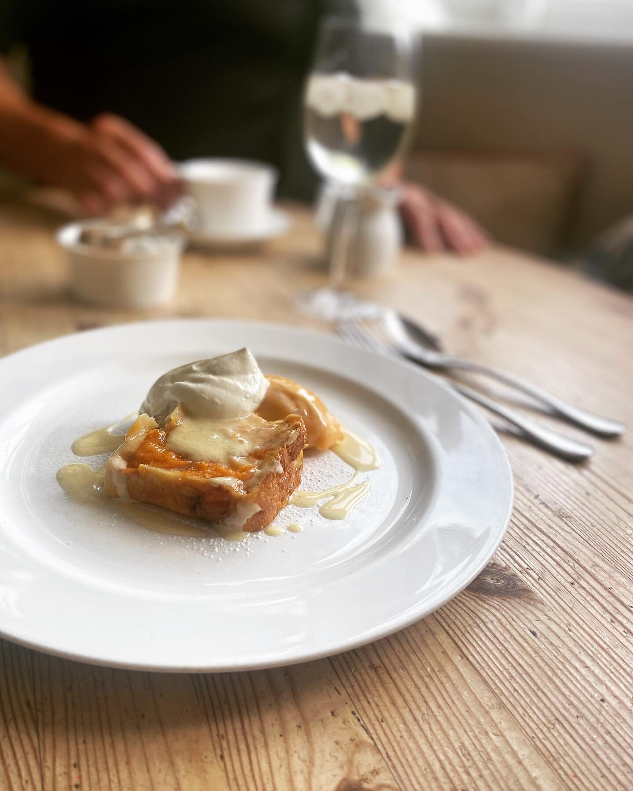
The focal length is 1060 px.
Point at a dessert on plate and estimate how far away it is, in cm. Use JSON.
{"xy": [220, 443], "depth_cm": 54.2}
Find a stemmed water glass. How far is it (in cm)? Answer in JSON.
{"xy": [354, 130], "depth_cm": 74.6}
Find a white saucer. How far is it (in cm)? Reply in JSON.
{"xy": [245, 234], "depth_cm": 87.7}
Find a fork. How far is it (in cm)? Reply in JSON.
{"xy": [510, 415], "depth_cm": 62.7}
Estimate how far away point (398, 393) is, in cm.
61.7
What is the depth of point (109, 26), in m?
1.19
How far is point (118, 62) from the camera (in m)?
1.20
